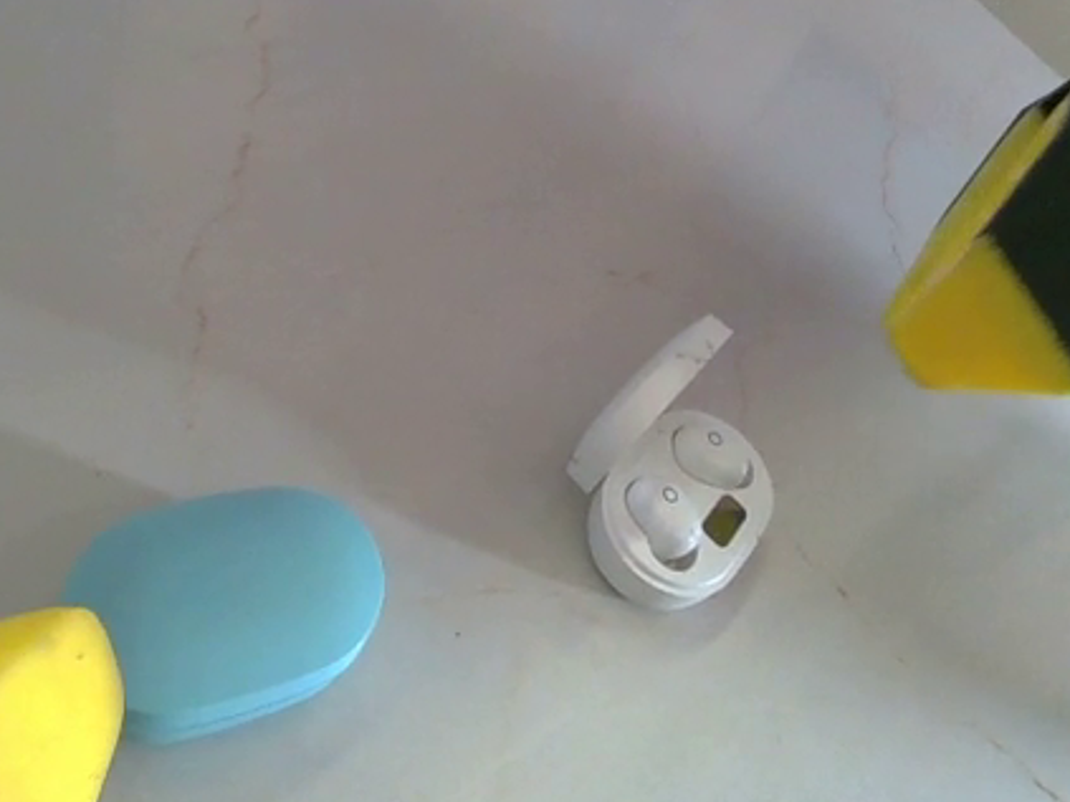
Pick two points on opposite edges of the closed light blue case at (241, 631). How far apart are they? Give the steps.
Physical size ≈ 4.2 cm
Endpoints: (195, 500), (270, 712)
Apparent size = sqrt((270 - 195)^2 + (712 - 500)^2) = 225 px
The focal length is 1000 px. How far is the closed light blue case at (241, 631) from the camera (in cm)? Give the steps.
Distance from the camera = focal length * physical size / apparent size = 1000 * 4.2 / 225 = 18.7 cm
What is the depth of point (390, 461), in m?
0.24
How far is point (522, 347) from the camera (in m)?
0.29
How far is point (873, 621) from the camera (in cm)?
28.1
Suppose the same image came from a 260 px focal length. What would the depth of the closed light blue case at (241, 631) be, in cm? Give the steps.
Distance from the camera = focal length * physical size / apparent size = 260 * 4.2 / 225 = 4.9 cm
